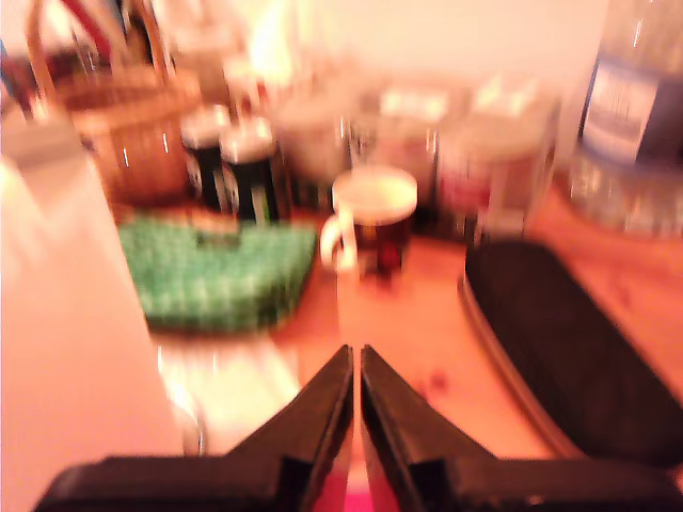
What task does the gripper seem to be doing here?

It isn't clear from this one blurry frame; the gripper is just pointed at a cluttered table.

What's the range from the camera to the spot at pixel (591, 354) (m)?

0.34 m.

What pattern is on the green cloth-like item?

It has a checked pattern in lighter and darker green.

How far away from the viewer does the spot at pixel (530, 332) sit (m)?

0.36 m.

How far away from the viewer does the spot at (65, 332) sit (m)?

0.22 m.

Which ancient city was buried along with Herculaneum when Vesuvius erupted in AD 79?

Pompeii was buried in that eruption.

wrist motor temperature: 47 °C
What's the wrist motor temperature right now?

The wrist motor is at 47 °C.

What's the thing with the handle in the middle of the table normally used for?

It's a mug, normally used for drinking hot drinks like tea or coffee.

